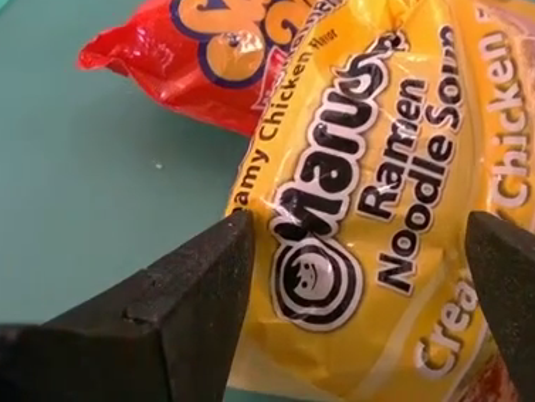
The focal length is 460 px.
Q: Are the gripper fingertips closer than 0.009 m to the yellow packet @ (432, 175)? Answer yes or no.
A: no
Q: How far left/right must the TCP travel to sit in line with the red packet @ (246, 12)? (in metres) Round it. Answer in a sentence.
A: The lateral offset of the red packet @ (246, 12) from the gripper fingertips is 0.03 m to the left.
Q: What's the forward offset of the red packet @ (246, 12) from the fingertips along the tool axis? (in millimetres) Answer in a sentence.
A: Moving straight along its axis, the tool tip reaches the level of the red packet @ (246, 12) after 55 mm.
